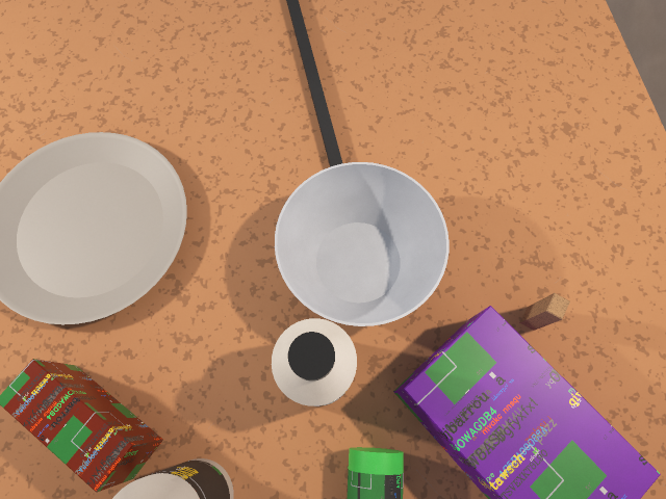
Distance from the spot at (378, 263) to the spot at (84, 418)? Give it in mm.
269
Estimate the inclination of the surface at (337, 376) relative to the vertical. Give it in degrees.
35
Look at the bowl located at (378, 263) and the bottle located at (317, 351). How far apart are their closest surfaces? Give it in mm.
4
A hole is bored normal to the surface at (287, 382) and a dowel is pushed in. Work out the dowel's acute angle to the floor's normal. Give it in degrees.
55
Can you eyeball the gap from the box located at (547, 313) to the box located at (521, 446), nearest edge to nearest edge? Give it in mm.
33
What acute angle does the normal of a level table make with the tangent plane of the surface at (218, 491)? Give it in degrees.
0
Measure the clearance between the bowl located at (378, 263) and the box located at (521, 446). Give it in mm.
36
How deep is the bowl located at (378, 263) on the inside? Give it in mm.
62
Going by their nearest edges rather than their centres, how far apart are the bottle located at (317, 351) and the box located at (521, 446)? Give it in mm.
37
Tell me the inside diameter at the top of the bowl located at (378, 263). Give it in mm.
139
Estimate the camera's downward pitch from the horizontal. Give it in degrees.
71
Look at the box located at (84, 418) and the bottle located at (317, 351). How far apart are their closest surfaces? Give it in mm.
112
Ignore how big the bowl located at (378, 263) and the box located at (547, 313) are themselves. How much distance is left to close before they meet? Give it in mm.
86
